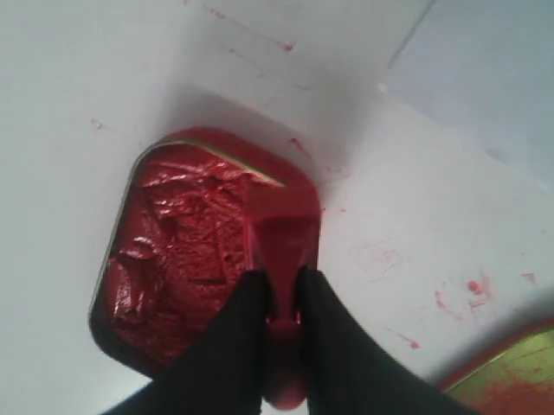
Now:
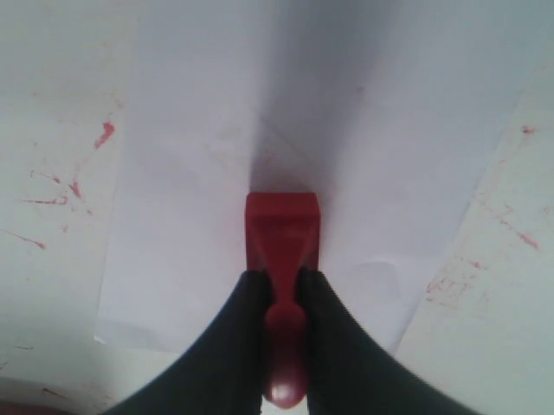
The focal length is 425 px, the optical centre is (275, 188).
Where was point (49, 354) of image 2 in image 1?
[318, 102]
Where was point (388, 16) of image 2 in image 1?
out of view
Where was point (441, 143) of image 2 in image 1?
out of view
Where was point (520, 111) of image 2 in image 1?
out of view
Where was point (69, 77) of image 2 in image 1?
out of view
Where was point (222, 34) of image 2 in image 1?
out of view
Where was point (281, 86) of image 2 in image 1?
out of view
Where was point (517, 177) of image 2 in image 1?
out of view
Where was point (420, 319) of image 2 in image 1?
out of view
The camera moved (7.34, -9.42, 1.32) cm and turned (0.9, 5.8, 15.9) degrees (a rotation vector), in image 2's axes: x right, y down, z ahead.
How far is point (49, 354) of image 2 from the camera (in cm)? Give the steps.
Match in image 1: (318, 102)
Lens distortion: small
With the camera's turn undone = (318, 102) rotated by (-0.9, -5.8, -15.9) degrees = (251, 107)
Disparity in y = 107 - 354 = -247 px
Pixels from centre = 107 - 188 = -81 px
Depth = (focal length × move down - pixels from centre × move ahead) / disparity = (425 × (-9.42) - (-81) × 1.32) / (-247) = (-4003.5 - (-106.92)) / (-247) = -3896.58 / (-247) = 15.8 cm
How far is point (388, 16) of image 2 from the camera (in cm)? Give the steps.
Match in image 1: out of view, so can't triangulate
Estimated depth ≈ 11.1 cm
